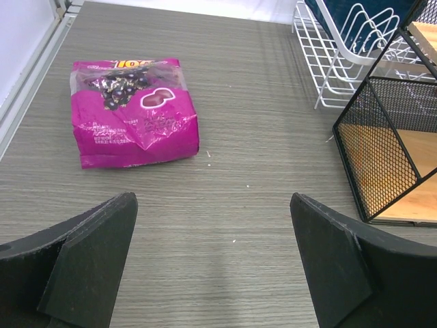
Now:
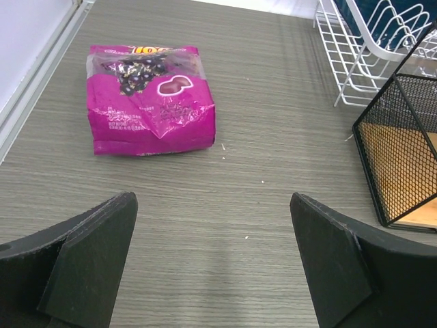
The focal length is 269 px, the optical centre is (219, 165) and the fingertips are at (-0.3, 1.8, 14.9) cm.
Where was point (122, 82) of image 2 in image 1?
[106, 97]
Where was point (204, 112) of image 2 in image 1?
[187, 122]
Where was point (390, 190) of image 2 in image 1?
[368, 187]
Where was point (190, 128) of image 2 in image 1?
[174, 138]
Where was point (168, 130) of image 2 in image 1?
[153, 141]
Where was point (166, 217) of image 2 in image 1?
[156, 226]
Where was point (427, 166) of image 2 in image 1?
[399, 164]
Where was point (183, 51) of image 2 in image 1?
[164, 64]
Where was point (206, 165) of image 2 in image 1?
[192, 173]
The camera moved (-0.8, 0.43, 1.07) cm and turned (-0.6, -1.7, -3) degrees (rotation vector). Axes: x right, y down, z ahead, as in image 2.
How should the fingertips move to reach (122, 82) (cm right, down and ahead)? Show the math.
Same point in image 1: (106, 97)
Lens distortion: small
Without the rotation = (106, 97) rotated by (0.6, 1.7, 3) degrees = (119, 89)
Shift in y = 89 − 82 = 7 px, too small to triangulate
Depth ≈ 27.5 cm
Right of the camera = (x − centre x) × depth / focal length = (122 − 219) × 27.5 / 269 = -9.9 cm
Down from the camera = (y − centre y) × depth / focal length = (82 − 165) × 27.5 / 269 = -8.5 cm
From the fingertips = (right, down, depth) − fingertips = (-9.9, -8.5, 27.5) − (-0.3, 1.8, 14.9) = (-9.6, -10.3, 12.6) cm
Between the fingers? no
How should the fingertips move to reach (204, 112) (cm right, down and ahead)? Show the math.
Same point in image 1: (187, 122)
Lens distortion: small
Without the rotation = (187, 122) rotated by (0.6, 1.7, 3) degrees = (197, 118)
Shift in x = 197 − 204 = -7 px, too small to triangulate
Depth ≈ 27.4 cm
Right of the camera = (x − centre x) × depth / focal length = (204 − 219) × 27.4 / 269 = -1.5 cm
Down from the camera = (y − centre y) × depth / focal length = (112 − 165) × 27.4 / 269 = -5.4 cm
From the fingertips = (right, down, depth) − fingertips = (-1.5, -5.4, 27.4) − (-0.3, 1.8, 14.9) = (-1.2, -7.2, 12.5) cm
Between the fingers? no
